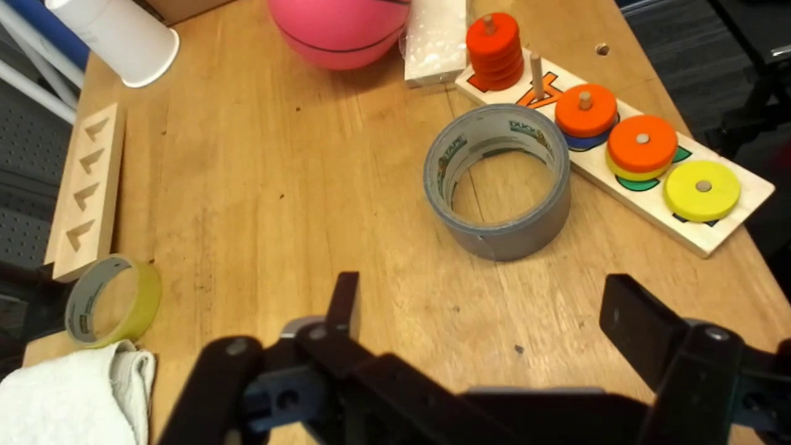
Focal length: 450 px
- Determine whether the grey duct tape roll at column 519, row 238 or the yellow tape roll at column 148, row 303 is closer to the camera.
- the grey duct tape roll
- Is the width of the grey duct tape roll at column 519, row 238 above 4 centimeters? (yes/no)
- yes
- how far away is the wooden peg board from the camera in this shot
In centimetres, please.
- ~25.5 centimeters
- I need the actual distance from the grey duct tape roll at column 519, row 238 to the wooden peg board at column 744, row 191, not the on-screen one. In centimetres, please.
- ~12.6 centimeters
